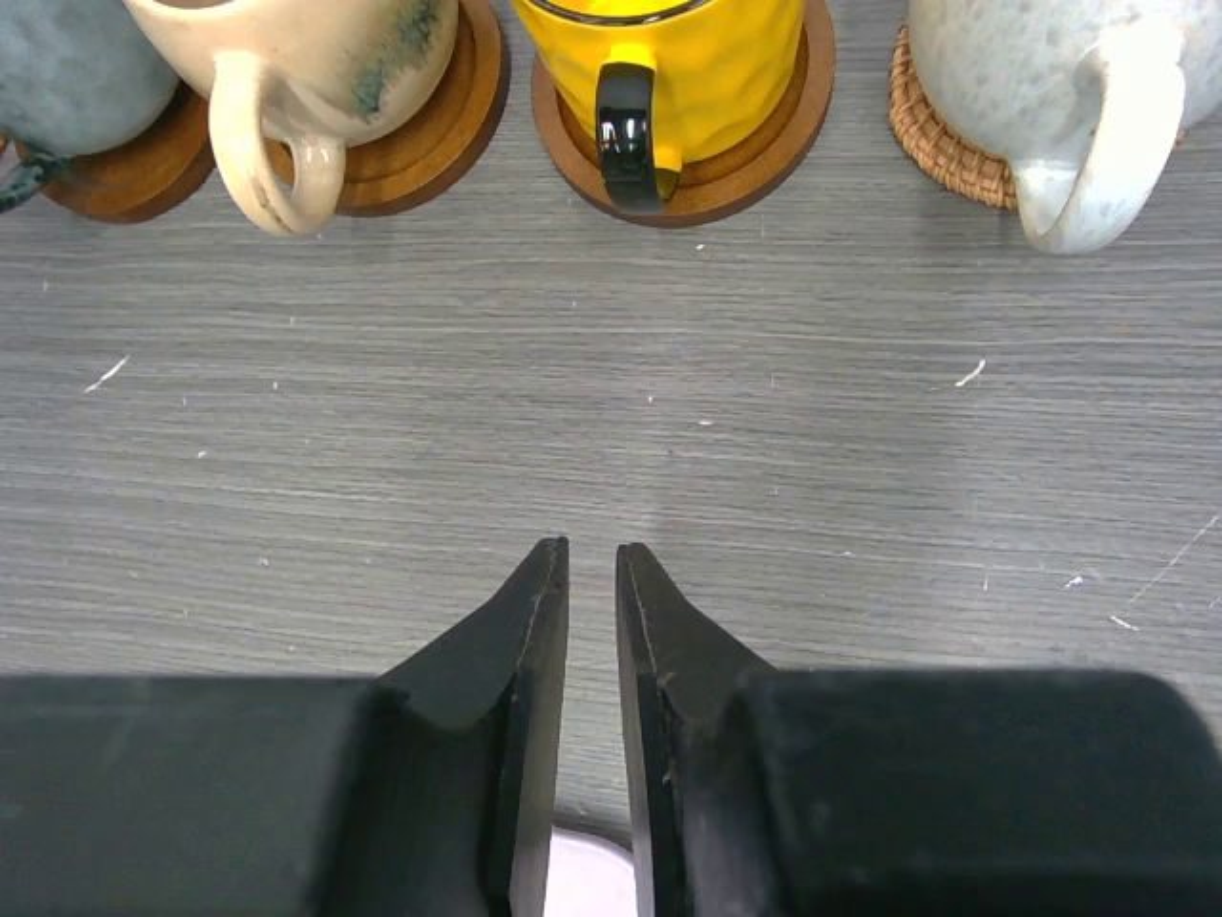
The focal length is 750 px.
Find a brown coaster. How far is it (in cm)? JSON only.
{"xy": [401, 170], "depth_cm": 28.8}
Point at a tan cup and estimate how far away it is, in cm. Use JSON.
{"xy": [312, 75], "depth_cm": 22.8}
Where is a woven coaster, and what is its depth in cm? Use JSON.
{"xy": [961, 167], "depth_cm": 24.8}
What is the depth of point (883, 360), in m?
0.252
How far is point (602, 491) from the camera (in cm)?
26.8
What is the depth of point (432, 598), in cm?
27.7
